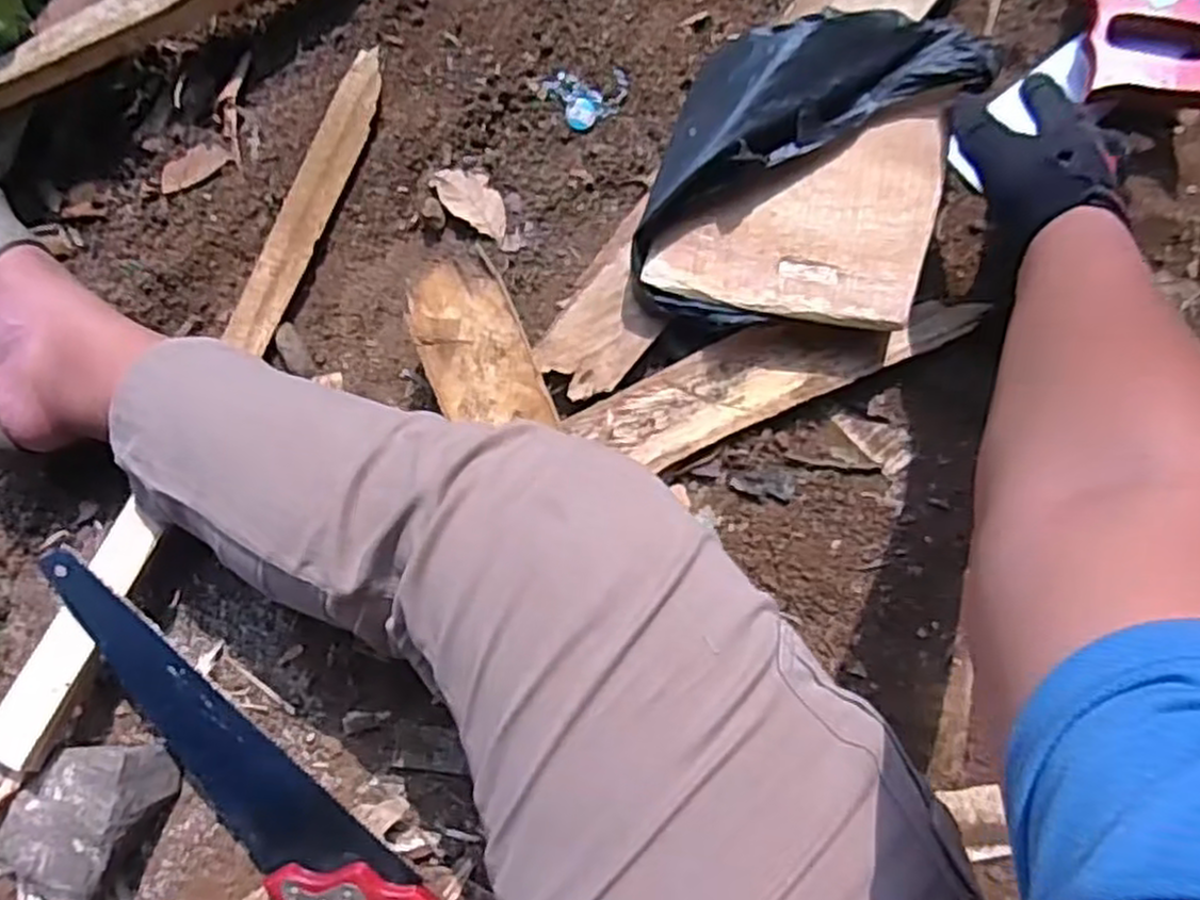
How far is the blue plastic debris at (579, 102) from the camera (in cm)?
64.5
